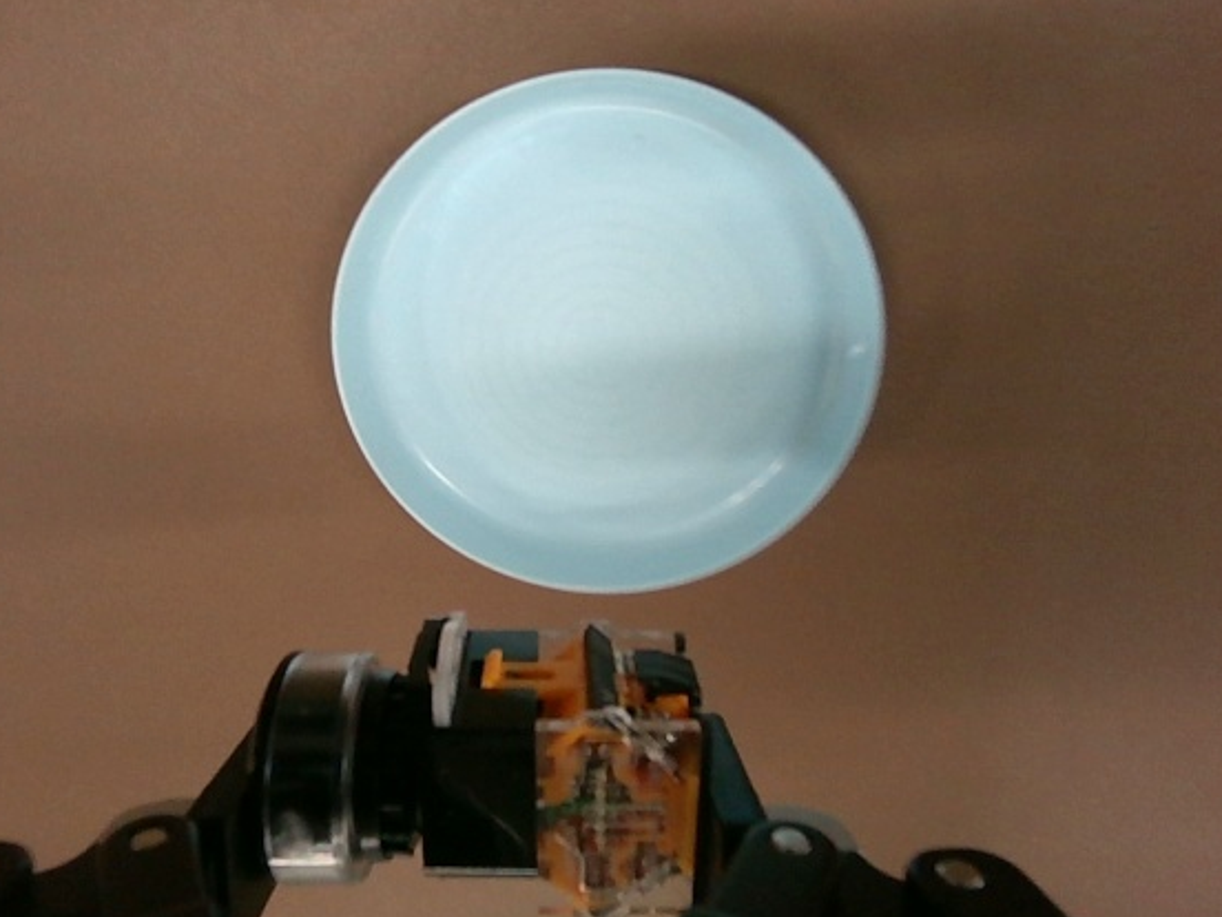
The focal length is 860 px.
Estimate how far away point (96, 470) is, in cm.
35.0
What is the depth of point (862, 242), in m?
0.271
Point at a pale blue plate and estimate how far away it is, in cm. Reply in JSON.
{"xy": [609, 308], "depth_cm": 30.0}
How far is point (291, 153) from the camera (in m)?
0.289
